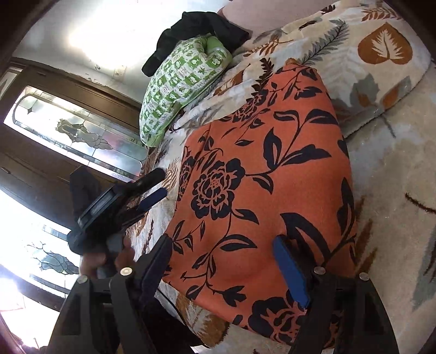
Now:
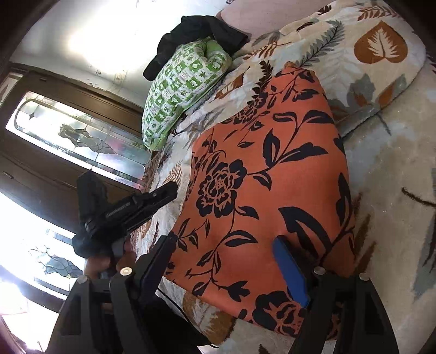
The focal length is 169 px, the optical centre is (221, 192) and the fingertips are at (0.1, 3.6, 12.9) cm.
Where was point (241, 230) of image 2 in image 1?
[239, 234]
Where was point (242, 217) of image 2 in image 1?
[240, 220]
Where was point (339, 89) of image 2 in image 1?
[342, 89]
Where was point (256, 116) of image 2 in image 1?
[256, 114]
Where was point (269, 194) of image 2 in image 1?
[269, 197]
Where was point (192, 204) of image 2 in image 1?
[187, 205]
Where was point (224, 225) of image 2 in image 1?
[220, 227]
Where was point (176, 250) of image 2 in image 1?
[172, 253]
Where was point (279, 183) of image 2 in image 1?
[279, 186]
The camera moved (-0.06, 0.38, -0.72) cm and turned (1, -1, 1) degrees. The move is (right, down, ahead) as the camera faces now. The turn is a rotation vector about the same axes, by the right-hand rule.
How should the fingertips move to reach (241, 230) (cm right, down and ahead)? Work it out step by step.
Same point in image 1: (239, 234)
Lens distortion: small
Without the rotation = (239, 234) rotated by (-1, 1, -1) degrees = (243, 237)
Disparity in y = 237 - 230 = 7 px, too small to triangulate
Depth by eye ≈ 14.1 cm
Right of the camera ≈ 1.8 cm
Down from the camera ≈ 3.3 cm
From the fingertips = (right, down, depth) - fingertips = (1.8, 3.3, 14.1) - (0.1, 3.6, 12.9) = (1.7, -0.3, 1.2) cm
Would the fingertips close on that exact spot? maybe
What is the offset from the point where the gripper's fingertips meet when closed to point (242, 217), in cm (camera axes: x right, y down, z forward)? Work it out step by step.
Same point in image 1: (240, 220)
Lens distortion: small
Without the rotation = (240, 220) rotated by (-1, 1, -1) degrees = (244, 223)
Disparity in y = 223 - 217 = 6 px, too small to triangulate
Depth by eye ≈ 14.6 cm
Right of the camera = (x - centre x) × depth / focal length = (242 - 221) × 14.6 / 169 = 1.8 cm
Down from the camera = (y - centre y) × depth / focal length = (217 - 192) × 14.6 / 169 = 2.2 cm
From the fingertips = (right, down, depth) - fingertips = (1.8, 2.2, 14.6) - (0.1, 3.6, 12.9) = (1.7, -1.4, 1.7) cm
Would the fingertips close on that exact spot? no
